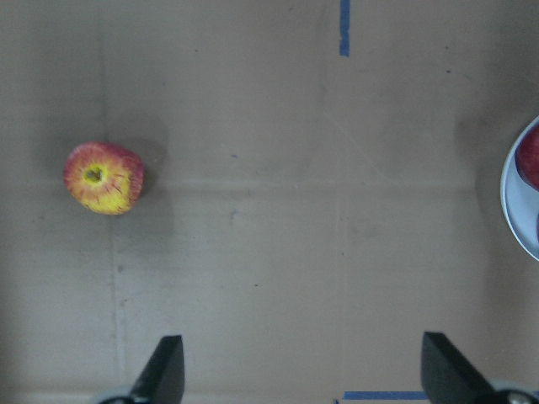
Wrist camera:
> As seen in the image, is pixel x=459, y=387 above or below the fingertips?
Pixel x=459, y=387 appears below the fingertips in the image.
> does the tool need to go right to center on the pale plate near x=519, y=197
Yep.
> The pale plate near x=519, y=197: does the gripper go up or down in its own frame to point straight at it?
The gripper should go up.
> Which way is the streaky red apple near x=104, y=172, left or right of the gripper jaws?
The streaky red apple near x=104, y=172? left.
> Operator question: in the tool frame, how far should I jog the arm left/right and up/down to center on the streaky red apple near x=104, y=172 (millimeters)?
Move 163 millimeters left and 65 millimeters up.
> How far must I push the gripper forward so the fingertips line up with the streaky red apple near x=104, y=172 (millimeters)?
Roughly 194 millimeters.
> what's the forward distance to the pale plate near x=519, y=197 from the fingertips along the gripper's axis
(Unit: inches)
The pale plate near x=519, y=197 is 9.9 inches ahead.
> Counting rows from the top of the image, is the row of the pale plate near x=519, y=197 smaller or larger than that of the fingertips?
The row number is smaller for the pale plate near x=519, y=197.
